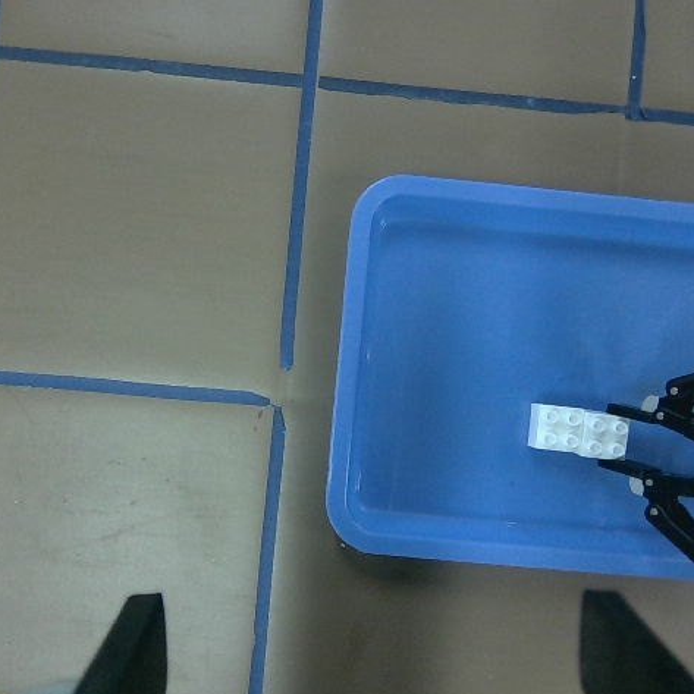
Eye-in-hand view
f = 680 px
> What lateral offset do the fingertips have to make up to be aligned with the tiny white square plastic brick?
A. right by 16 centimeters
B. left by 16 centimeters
A
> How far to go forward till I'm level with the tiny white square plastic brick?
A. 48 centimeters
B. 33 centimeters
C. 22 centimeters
B
